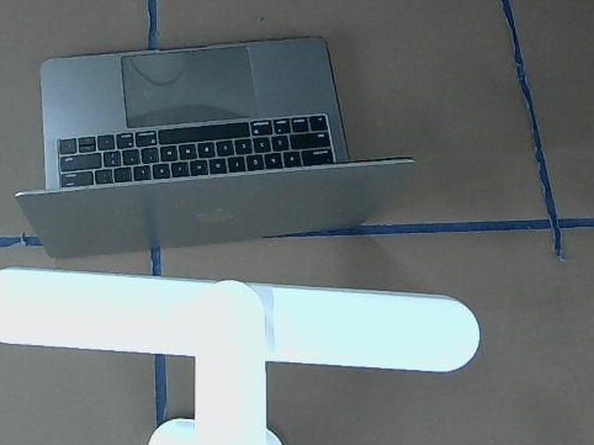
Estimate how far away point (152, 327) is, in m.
0.47
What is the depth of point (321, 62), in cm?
91.7
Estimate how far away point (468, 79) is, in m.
0.92
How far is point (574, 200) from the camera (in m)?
0.88
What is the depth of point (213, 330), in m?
0.46
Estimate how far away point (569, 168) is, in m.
0.89
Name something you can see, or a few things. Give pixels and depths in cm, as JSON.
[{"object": "grey open laptop", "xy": [112, 165], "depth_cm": 85.2}]
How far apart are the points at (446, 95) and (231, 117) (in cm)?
23.7
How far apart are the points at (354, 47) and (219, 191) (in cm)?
34.7
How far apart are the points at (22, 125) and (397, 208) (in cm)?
39.3
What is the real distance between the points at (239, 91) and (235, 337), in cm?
46.0
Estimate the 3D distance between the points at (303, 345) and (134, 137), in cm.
44.3
